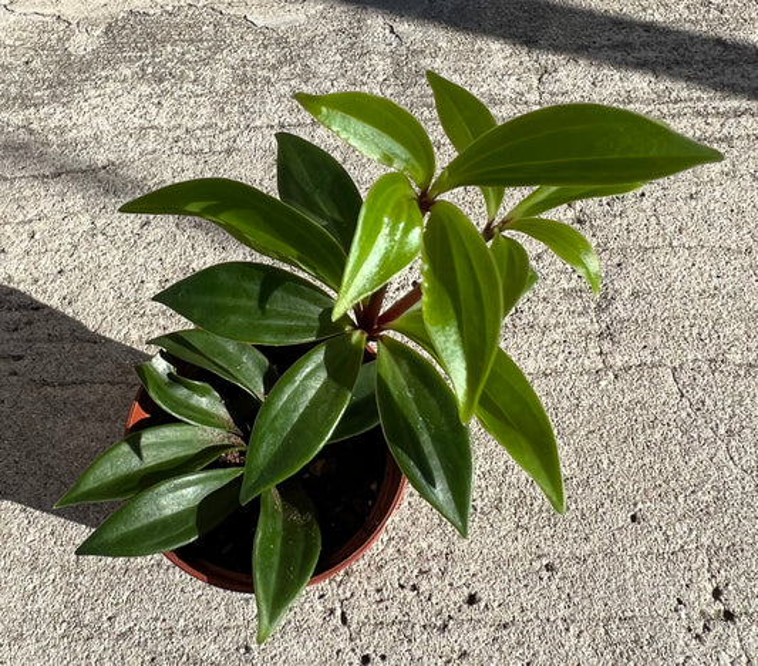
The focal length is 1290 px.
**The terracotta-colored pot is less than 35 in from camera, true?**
Yes

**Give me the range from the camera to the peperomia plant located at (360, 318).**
~18.9 in

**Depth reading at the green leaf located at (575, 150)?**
~15.6 in

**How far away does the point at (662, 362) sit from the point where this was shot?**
~24.7 in

